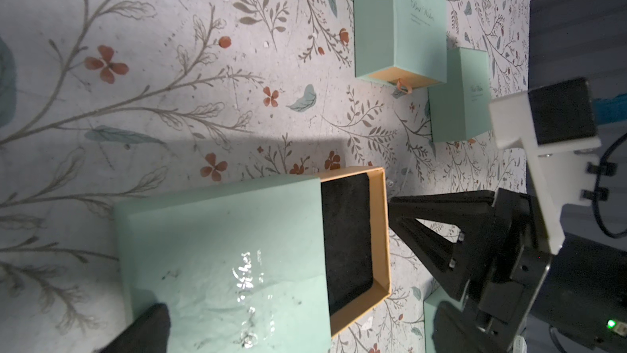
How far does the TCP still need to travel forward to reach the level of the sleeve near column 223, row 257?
Approx. 1.3 centimetres.
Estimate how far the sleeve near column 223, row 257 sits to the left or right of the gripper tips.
Estimate: 2.8 centimetres left.
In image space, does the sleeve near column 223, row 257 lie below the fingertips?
No.
